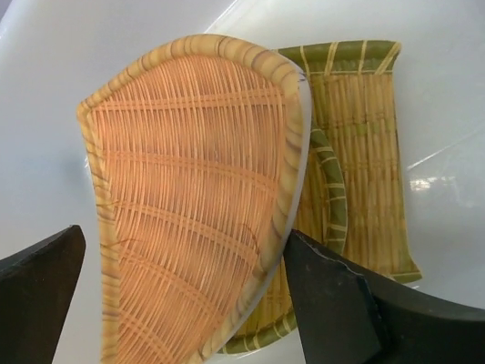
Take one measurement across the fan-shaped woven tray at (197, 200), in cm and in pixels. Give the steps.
True span ≈ 16.2 cm
Opposite edges: (189, 36), (210, 356)
Apparent span = √((210 - 189)² + (356 - 36)²) = 321 px
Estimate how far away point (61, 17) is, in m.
0.239
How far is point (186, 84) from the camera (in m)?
0.207
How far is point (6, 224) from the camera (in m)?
0.299
